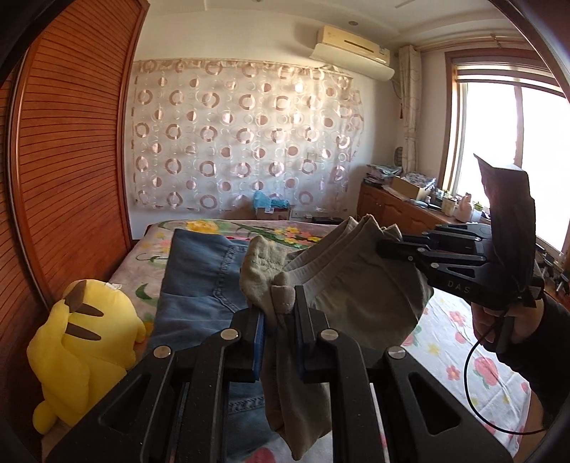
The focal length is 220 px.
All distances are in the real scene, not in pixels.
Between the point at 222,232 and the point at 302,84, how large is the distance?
4.840ft

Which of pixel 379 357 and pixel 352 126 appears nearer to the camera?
pixel 379 357

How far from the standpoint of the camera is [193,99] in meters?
1.442

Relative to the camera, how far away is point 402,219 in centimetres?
161.5

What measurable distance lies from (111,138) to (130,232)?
19.38 inches

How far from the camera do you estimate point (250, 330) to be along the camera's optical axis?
8.1cm

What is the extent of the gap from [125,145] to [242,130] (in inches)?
41.51

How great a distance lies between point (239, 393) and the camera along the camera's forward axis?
14.7 cm

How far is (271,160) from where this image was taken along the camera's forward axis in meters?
1.855

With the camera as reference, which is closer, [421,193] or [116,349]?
[116,349]

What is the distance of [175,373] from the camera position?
6.0 centimetres

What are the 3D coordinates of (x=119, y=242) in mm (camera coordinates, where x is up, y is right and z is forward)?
(-13, -747, 838)

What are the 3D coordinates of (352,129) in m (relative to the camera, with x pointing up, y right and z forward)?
(1.053, 0.700, 1.835)

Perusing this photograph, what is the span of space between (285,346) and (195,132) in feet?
6.199

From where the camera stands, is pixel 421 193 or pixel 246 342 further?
pixel 421 193

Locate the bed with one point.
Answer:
(462, 341)

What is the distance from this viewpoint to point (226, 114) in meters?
1.577

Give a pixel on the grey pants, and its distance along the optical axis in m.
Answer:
(360, 284), 0.140 m

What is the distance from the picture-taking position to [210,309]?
0.214 meters
